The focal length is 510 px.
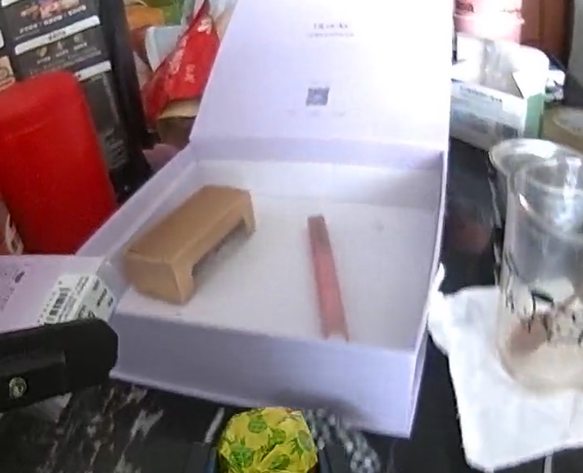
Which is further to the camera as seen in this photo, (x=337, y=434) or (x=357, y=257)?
(x=357, y=257)

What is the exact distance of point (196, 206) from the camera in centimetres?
37.3

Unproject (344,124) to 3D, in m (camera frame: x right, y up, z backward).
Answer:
(0.043, 0.092, -0.406)

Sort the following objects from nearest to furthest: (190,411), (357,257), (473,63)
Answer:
1. (190,411)
2. (357,257)
3. (473,63)

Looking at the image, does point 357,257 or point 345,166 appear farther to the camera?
point 345,166

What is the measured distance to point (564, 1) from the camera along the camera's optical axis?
122.82 inches

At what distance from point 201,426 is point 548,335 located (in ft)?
0.614

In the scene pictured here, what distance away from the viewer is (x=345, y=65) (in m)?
0.430

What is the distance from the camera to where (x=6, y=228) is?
1.131 feet

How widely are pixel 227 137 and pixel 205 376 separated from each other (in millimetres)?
235

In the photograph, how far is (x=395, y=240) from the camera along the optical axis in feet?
1.235

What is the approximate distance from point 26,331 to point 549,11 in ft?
13.445

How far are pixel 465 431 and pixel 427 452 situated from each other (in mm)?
22

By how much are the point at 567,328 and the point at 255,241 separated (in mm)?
244

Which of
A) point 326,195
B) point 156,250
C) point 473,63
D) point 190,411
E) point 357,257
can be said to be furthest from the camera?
point 473,63

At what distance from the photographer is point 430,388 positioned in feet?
0.857

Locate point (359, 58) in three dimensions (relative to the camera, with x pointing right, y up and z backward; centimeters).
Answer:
(6.1, 16.0, -42.9)

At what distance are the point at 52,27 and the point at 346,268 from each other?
0.358m

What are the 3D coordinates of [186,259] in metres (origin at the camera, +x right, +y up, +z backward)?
(-0.069, -0.015, -0.329)

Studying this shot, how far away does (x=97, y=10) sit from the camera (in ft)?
1.409

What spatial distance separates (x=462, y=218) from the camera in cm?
40.5

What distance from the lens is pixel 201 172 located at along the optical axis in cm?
45.3

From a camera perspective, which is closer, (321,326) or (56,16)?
(321,326)
